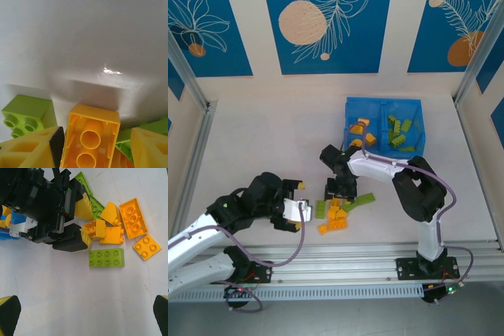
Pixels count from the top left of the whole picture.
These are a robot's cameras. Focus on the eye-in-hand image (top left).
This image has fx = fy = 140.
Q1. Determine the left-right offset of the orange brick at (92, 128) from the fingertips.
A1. 0.3 cm to the left.

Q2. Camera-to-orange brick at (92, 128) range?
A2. 8.7 cm.

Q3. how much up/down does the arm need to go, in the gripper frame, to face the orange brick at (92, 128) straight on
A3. 0.8 cm up.

